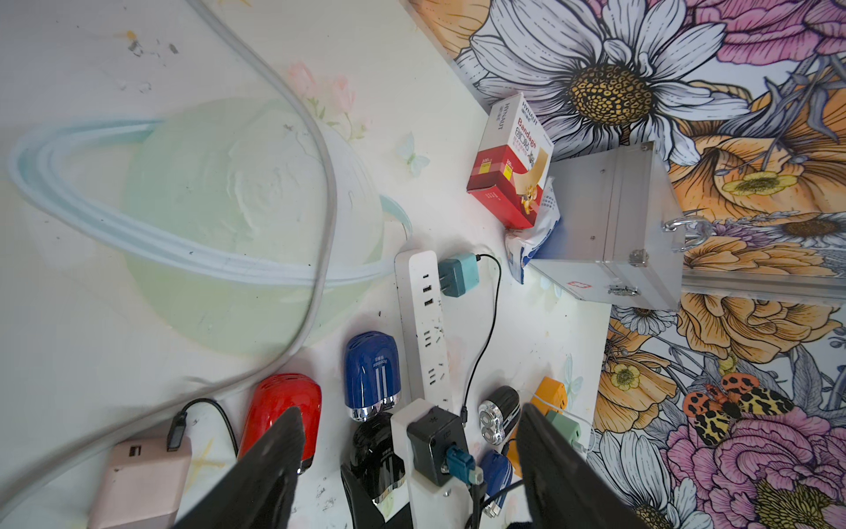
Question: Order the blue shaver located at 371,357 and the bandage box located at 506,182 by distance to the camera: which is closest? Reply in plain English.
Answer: Looks like the blue shaver.

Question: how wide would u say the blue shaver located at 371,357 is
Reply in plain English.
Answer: Around 5.1 centimeters, I'd say.

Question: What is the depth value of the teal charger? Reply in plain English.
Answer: The camera is 34.4 centimeters from the teal charger.

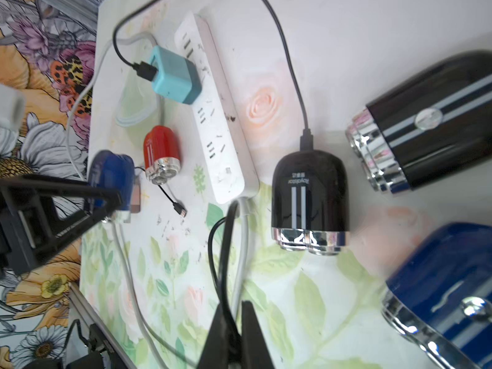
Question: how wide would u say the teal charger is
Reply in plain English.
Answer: Around 4.7 centimeters, I'd say.

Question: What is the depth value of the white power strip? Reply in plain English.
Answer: The camera is 20.1 centimeters from the white power strip.

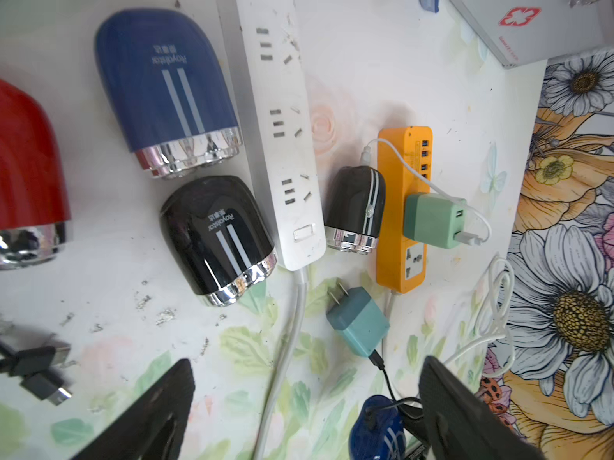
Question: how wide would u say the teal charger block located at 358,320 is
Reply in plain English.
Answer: Around 5.6 centimeters, I'd say.

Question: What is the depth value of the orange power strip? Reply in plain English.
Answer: The camera is 26.3 centimeters from the orange power strip.

